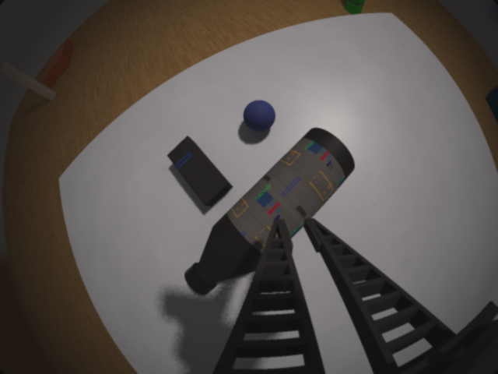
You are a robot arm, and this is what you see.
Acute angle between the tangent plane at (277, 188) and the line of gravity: 69 deg
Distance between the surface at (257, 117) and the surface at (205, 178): 7.7 centimetres
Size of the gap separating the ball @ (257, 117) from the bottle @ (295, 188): 3.4 centimetres
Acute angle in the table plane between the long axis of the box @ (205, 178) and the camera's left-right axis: 49 deg
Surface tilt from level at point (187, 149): 0 deg
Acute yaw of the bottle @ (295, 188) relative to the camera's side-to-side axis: 44 deg
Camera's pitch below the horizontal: 80 deg
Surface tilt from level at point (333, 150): 3 deg
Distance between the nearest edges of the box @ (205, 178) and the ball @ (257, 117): 5.2 centimetres
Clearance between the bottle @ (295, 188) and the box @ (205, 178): 1.9 centimetres
